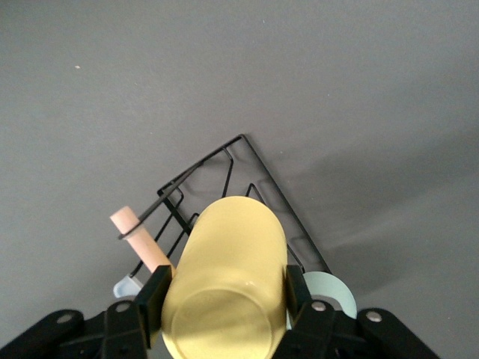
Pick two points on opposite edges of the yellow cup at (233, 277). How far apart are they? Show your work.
Actual size ≈ 5.1 cm
Edges: (174, 277), (284, 277)
Apparent size = 284 - 174 = 110 px
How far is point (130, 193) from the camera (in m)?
0.38
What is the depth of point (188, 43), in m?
0.32
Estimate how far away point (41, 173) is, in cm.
38.4
